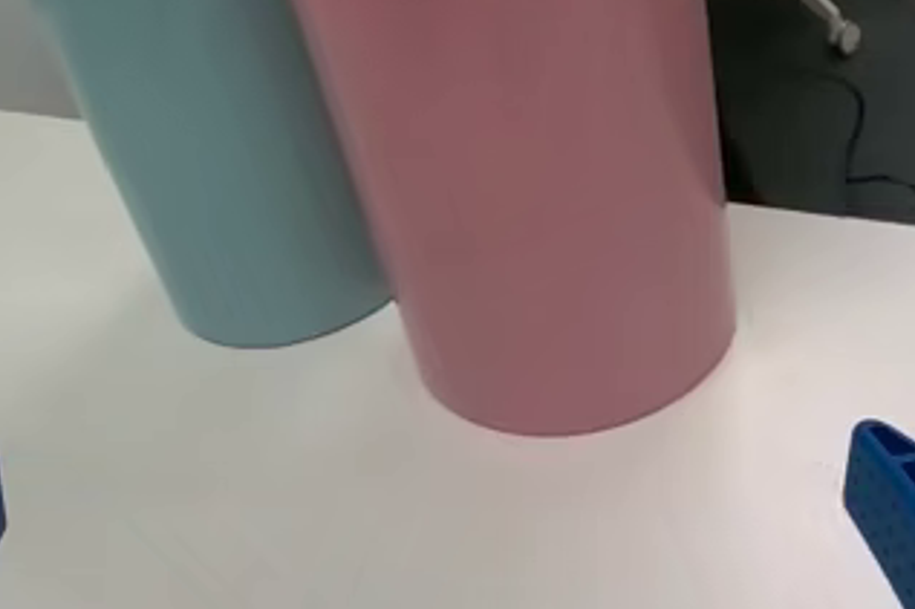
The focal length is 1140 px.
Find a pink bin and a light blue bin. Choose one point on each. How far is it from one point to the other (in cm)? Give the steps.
Pink bin: at (515, 59), depth ≈ 37.5 cm
Light blue bin: at (163, 7), depth ≈ 46.7 cm
Difference across the image ≈ 14.0 cm
Depth difference = 46.7 − 37.5 = 9.2 cm
Distance = √(difference across the image² + depth difference²) = √(14.0² + 9.2²) = 16.8 cm
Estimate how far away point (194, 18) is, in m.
0.471
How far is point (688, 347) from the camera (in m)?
0.462
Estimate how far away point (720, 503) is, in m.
0.419
